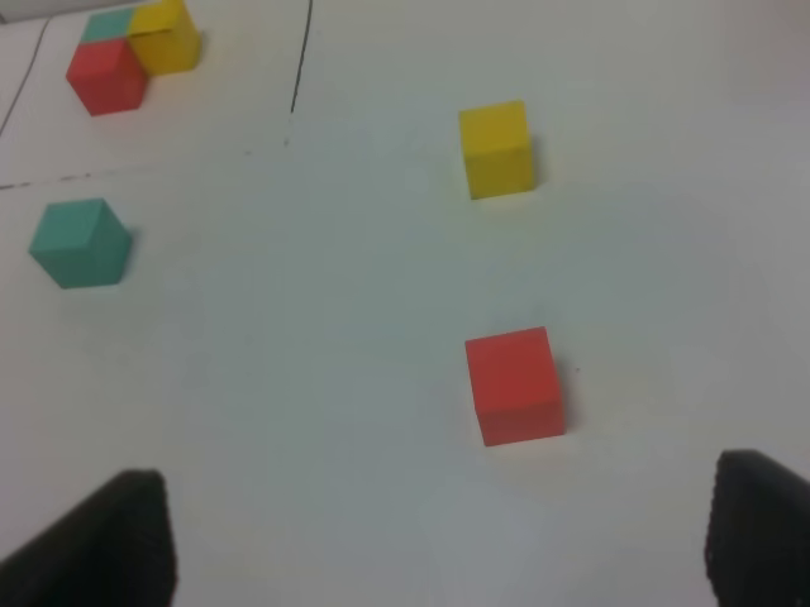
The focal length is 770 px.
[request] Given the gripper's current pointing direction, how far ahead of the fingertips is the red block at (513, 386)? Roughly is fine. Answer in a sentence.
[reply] Along the tool axis, the red block at (513, 386) sits beyond the tool tip by 9 inches.
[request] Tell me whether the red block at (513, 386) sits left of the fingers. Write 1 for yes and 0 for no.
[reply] 0
